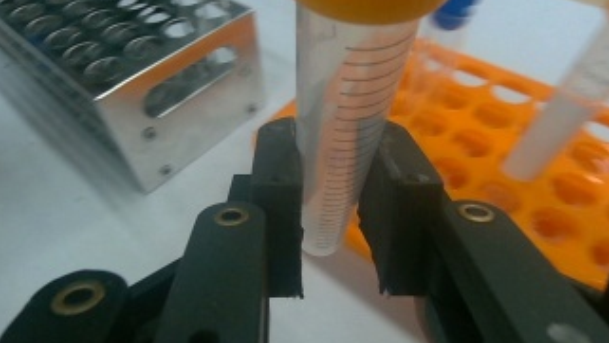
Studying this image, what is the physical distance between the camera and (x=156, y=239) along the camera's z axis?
224mm

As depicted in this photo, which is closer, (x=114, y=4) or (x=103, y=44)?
(x=103, y=44)

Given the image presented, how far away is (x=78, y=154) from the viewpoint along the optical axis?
0.878 feet

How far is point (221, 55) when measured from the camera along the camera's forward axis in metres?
0.24

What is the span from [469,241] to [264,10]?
1.142 ft

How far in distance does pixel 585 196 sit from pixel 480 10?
0.24m

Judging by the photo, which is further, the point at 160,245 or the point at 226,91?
the point at 226,91

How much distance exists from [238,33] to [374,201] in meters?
0.18

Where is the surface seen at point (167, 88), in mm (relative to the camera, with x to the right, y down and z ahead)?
(-76, -47, 227)

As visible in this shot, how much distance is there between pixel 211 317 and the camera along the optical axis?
0.05m

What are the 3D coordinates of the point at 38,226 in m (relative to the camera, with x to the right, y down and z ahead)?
(-0.152, 0.031, 0.234)

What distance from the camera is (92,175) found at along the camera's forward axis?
0.26 m

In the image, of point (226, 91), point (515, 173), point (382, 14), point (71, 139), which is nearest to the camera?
point (382, 14)

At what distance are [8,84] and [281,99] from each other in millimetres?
221

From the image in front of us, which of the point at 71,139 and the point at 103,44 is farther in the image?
the point at 71,139

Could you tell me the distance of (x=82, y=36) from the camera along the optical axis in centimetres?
22.0

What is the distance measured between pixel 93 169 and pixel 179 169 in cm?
5.8

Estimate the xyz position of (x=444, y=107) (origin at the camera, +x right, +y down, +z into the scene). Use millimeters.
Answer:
(71, -33, 210)

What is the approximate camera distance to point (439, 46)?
15.0 cm

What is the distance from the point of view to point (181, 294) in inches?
2.18

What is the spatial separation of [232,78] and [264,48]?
97mm

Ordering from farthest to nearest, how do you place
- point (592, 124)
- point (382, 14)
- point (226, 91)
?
point (226, 91), point (592, 124), point (382, 14)

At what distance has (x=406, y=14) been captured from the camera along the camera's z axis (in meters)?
0.05
